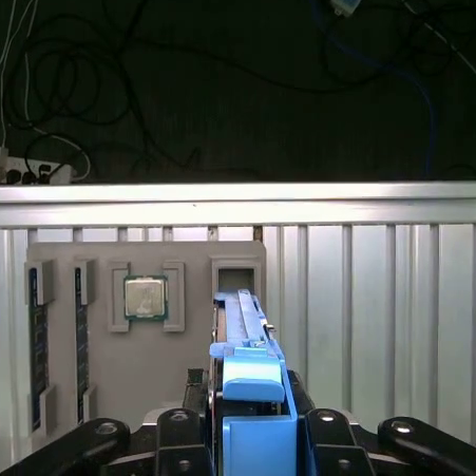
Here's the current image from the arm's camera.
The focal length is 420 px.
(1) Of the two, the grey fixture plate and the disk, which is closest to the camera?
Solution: the disk
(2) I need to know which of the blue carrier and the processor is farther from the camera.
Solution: the processor
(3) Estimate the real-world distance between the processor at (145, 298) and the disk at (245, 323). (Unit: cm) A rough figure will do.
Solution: 19 cm
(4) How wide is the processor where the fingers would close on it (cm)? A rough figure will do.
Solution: 4 cm
